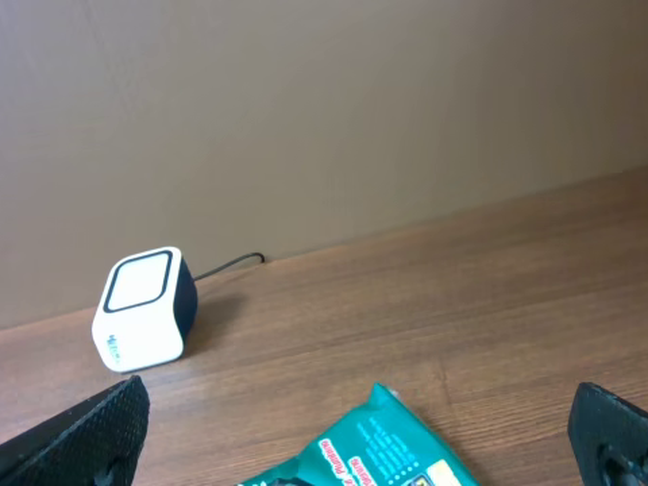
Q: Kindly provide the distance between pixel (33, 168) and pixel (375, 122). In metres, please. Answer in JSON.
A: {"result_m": 0.443}
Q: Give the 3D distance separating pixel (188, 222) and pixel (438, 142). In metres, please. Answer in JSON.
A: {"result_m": 0.358}
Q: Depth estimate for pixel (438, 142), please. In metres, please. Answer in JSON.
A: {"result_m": 0.577}
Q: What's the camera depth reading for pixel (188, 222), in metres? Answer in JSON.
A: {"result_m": 0.621}
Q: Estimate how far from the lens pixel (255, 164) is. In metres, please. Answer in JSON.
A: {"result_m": 0.588}
